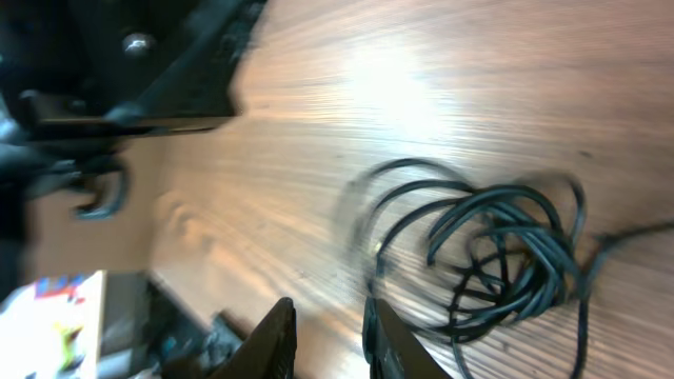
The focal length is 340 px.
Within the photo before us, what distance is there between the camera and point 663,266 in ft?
0.726

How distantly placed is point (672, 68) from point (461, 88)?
141 mm

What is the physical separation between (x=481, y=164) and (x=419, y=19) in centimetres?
16.7

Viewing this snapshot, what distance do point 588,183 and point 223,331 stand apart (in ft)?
1.813

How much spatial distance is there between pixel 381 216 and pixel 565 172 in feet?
0.584

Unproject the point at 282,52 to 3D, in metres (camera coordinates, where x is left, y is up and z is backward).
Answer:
(0.077, 0.206, -0.514)

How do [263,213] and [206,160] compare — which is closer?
[263,213]

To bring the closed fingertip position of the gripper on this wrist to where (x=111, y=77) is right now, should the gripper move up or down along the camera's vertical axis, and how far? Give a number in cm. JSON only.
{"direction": "up", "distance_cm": 7.5}

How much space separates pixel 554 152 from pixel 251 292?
1.549 feet

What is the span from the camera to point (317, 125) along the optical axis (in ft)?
1.501

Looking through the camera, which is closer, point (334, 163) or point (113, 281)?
point (334, 163)

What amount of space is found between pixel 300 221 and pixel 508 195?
0.276 metres

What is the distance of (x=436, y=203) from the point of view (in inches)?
13.15

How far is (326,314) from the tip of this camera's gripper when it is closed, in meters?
0.365

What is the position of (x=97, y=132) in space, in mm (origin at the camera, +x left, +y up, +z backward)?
(92, 22, -131)

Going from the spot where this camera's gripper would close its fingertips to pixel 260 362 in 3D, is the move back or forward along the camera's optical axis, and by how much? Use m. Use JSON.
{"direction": "back", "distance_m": 0.035}

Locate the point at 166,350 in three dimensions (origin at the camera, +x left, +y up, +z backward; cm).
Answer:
(104.9, -101.6, -213.1)

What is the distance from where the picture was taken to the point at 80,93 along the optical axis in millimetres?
126

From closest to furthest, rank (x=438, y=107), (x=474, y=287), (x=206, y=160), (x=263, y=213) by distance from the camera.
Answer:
1. (x=474, y=287)
2. (x=438, y=107)
3. (x=263, y=213)
4. (x=206, y=160)

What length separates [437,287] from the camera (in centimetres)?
33.1

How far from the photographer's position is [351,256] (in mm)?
410

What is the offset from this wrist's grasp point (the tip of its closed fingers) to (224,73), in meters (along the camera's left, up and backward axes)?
(0.044, 0.082, -0.044)

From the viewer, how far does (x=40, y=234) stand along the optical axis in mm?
742

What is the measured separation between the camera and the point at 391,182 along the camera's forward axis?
1.219ft

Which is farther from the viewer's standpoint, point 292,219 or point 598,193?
point 292,219

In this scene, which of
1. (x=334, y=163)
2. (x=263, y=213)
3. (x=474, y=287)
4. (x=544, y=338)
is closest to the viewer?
(x=544, y=338)

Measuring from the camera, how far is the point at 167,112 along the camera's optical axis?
13.3cm
